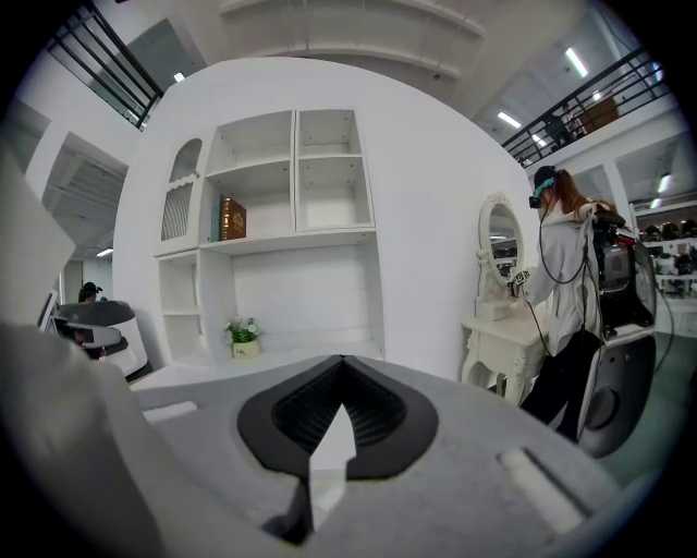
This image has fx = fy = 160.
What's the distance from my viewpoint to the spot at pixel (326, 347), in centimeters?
74.7 cm
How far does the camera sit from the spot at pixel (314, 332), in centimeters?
78.5 cm
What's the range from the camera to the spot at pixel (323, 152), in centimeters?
79.6 cm
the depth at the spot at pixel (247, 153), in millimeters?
747 mm
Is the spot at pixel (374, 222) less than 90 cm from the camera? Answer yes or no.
Yes
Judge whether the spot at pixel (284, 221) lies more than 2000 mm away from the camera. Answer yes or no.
No
